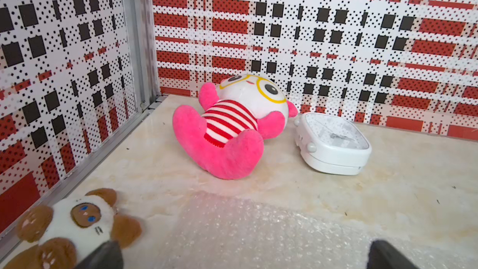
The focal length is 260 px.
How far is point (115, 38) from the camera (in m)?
0.455
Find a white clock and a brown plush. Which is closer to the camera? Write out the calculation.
White clock: at (334, 139), depth ≈ 34.8 cm
Brown plush: at (61, 240), depth ≈ 21.5 cm
Compare the depths: 21.5 < 34.8
Answer: brown plush
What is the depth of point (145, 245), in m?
0.251
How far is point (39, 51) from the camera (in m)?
0.319
